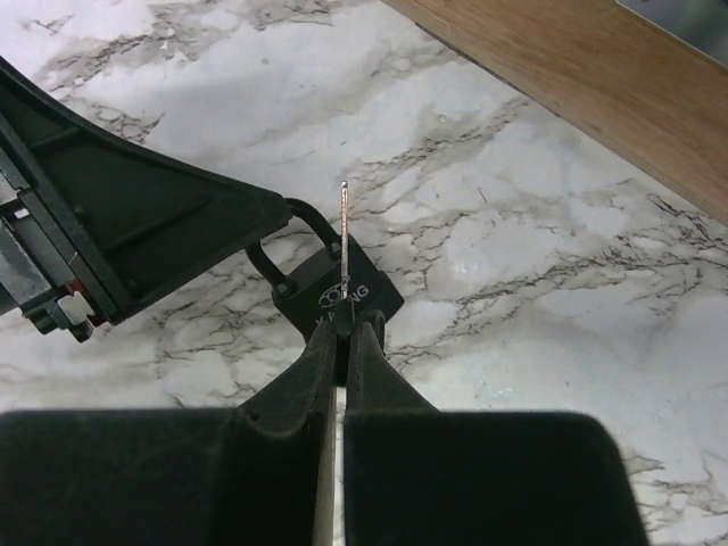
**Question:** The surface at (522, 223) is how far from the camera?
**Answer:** roughly 10.3 in

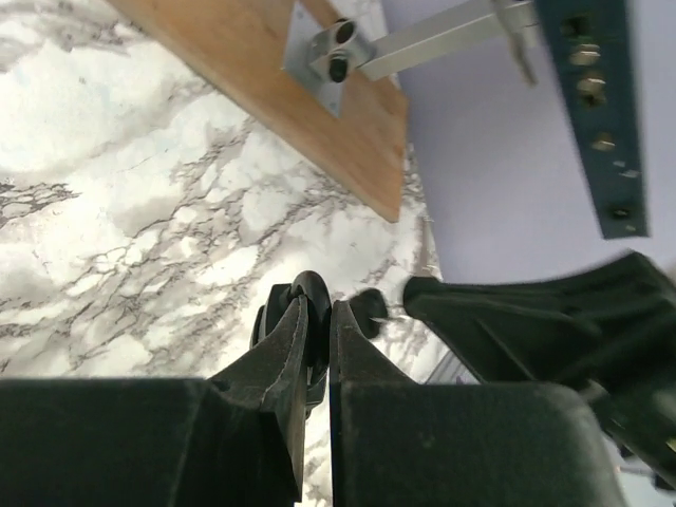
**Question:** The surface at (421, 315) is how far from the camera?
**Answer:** roughly 9.3 in

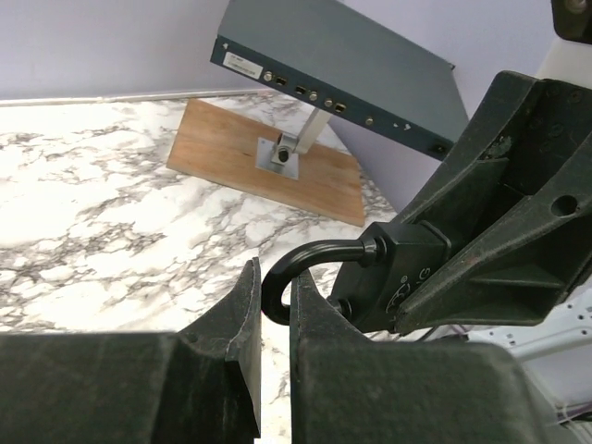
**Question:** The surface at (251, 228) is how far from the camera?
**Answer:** roughly 27.4 in

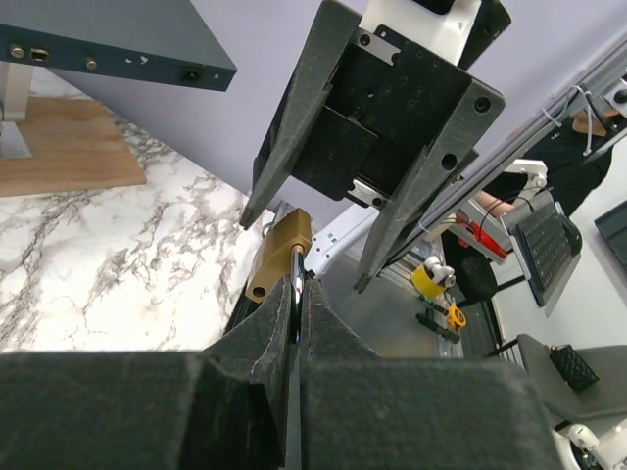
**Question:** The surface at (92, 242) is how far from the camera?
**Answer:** roughly 24.1 in

